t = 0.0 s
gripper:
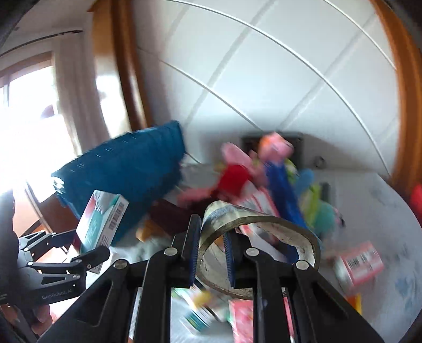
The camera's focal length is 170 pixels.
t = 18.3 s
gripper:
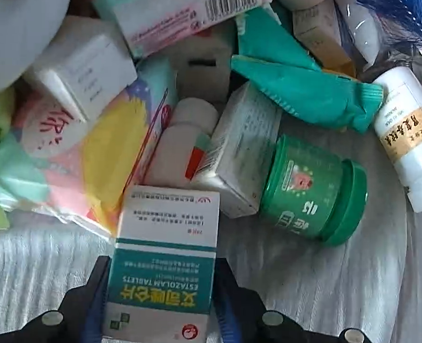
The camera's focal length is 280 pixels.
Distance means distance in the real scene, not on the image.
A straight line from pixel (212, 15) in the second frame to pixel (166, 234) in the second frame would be 88 mm long.
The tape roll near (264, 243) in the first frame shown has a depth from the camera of 274 mm.
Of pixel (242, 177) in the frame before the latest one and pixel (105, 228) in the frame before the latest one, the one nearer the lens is pixel (105, 228) in the frame before the latest one.
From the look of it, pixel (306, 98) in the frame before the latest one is 619 mm from the camera.
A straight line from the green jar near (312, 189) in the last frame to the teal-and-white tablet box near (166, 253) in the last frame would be 59 mm long.
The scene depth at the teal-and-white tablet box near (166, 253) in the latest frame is 92 mm.
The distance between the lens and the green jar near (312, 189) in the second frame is 105 mm.
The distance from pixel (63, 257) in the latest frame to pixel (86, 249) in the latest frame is 12 mm.
